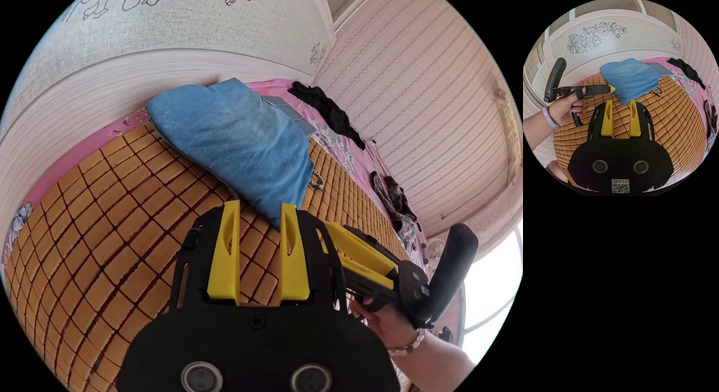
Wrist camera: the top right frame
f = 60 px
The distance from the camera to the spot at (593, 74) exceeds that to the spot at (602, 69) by 63 mm.
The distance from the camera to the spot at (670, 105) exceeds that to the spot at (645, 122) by 121 mm.
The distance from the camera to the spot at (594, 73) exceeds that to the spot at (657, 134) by 240 mm.
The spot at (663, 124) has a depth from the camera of 157 mm.
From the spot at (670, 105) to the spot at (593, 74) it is 512 mm.
